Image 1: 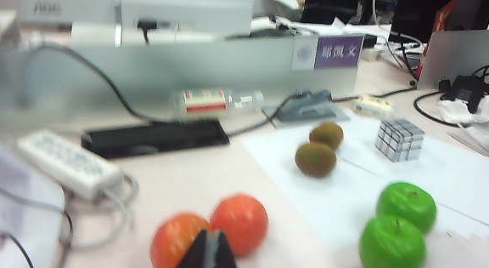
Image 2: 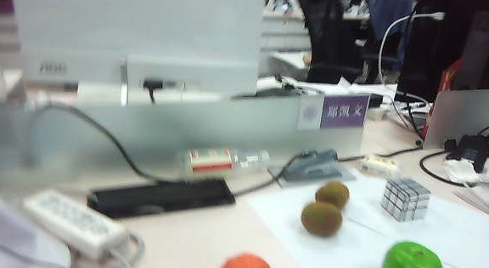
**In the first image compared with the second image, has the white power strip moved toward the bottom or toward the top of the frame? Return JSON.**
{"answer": "toward the top"}

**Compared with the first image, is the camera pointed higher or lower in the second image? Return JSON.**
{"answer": "higher"}

